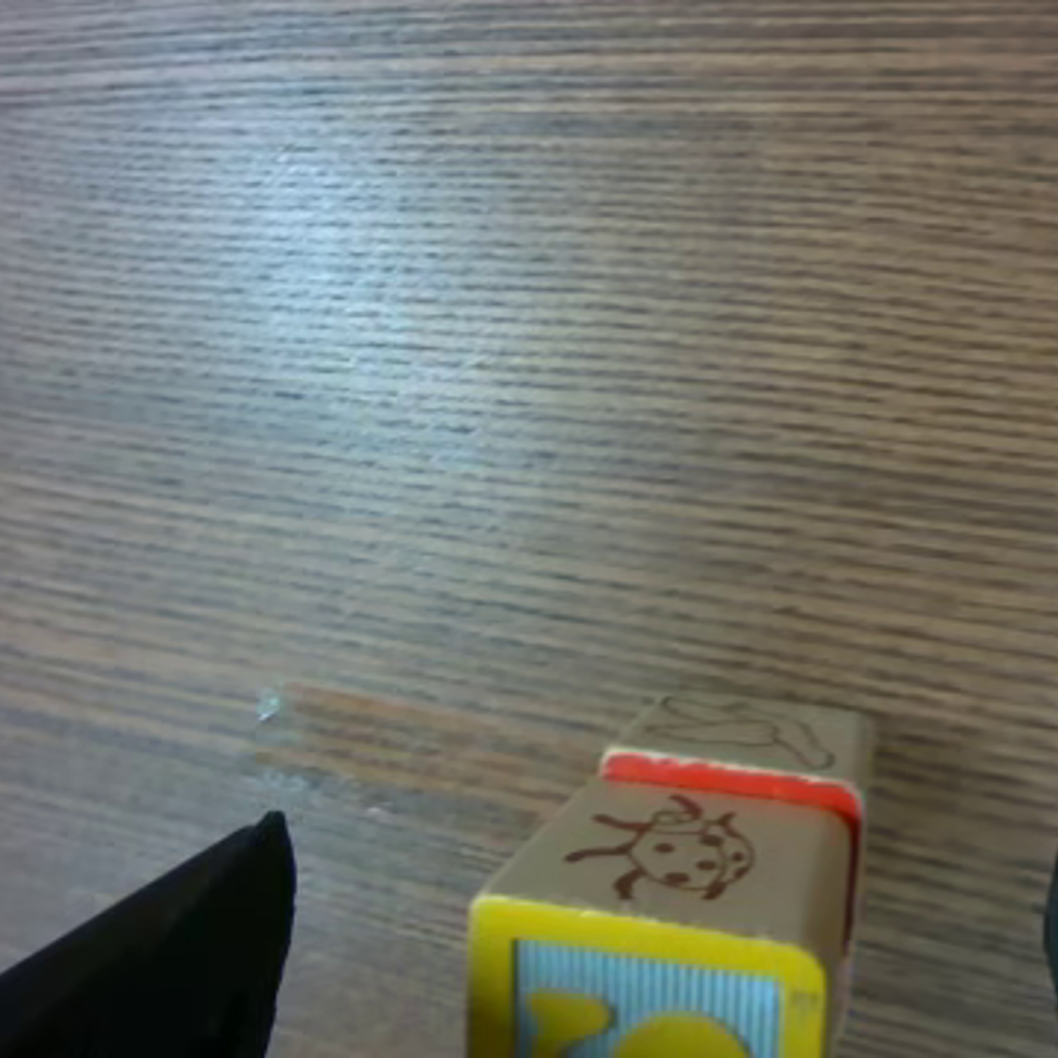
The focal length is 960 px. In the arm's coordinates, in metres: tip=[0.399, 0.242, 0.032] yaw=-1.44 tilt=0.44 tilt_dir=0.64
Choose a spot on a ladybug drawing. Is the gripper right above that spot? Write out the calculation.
Ladybug drawing: at (689, 853)
Going straight down, the gripper lands at: (667, 876)
Offset right in the image ≈ 0.004 m
Offset up in the image ≈ 0.006 m
Image right, in the arm's axes = (cos(yaw), sin(yaw)) = (cos(-1.44), sin(-1.44)) = (0.130, -0.991)
Image up, in the arm's axes = (-sin(yaw), cos(yaw)) = (0.991, 0.130)
Move = offset right × image right + offset up × image up = 0.004 × (0.130, -0.991) + 0.006 × (0.991, 0.130) = (0.006, -0.003) m
Goal = tip + move = (0.399, 0.242) + (0.006, -0.003) = (0.405, 0.239) m
Length of the move = √(0.006² + (-0.003)²) = 0.007 m
Lined up (within 0.02 m)? 0.007 < 0.02, so yes
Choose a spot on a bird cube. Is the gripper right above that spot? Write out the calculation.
Bird cube: at (662, 912)
Going straight down, the gripper lands at: (667, 876)
Offset right in the image ≈ 0.004 m
Offset up in the image ≈ 0.005 m (as if seen from straight overhead; perspective puts the point's pixel below the landing spot)
Image right, in the arm's axes = (cos(yaw), sin(yaw)) = (cos(-1.44), sin(-1.44)) = (0.130, -0.991)
Image up, in the arm's axes = (-sin(yaw), cos(yaw)) = (0.991, 0.130)
Move = offset right × image right + offset up × image up = 0.004 × (0.130, -0.991) + 0.005 × (0.991, 0.130) = (0.005, -0.003) m
Goal = tip + move = (0.399, 0.242) + (0.005, -0.003) = (0.404, 0.239) m
Length of the move = √(0.005² + (-0.003)²) = 0.006 m
Lined up (within 0.02 m)? 0.006 < 0.02, so yes
